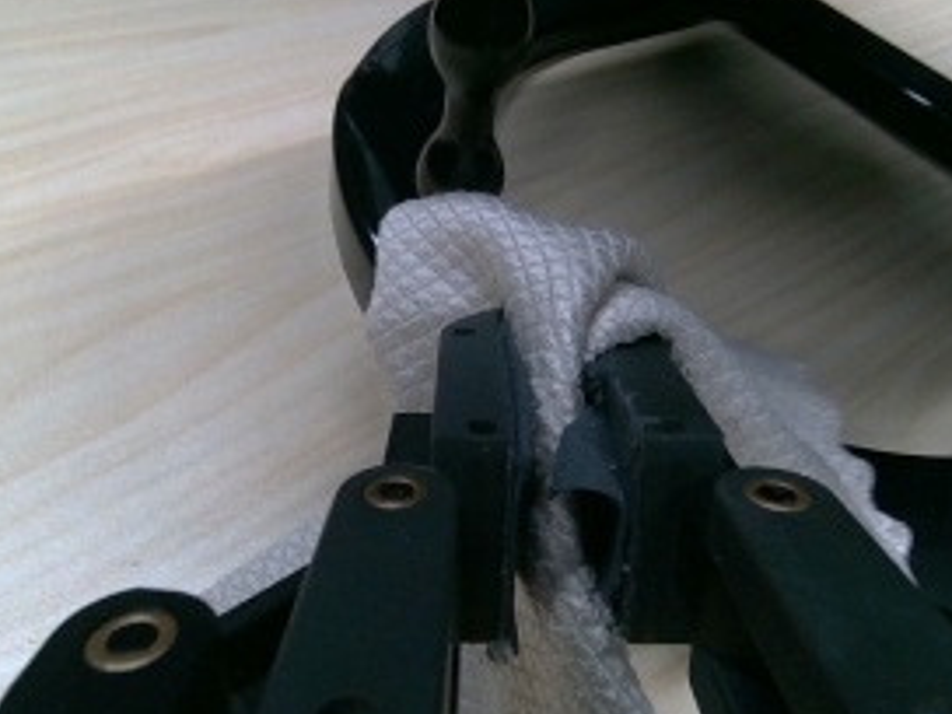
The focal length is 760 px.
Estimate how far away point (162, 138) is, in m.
0.214
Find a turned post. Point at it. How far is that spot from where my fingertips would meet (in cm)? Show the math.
Where the fingertips would meet: pixel (544, 383), depth ≈ 11.2 cm
Turned post: pixel (481, 40), depth ≈ 12.7 cm
Ahead = object depth - fingertip depth = 12.7 - 11.2 = 1.5 cm
Right of the fingertips ≈ -0.9 cm
Down from the fingertips ≈ -5.7 cm
Straight-line distance = sqrt(ahead^2 + right^2 + down^2) = sqrt(1.5^2 + (-0.9)^2 + (-5.7)^2) = 6.0 cm
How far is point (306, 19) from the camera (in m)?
0.265
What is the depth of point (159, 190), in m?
0.199
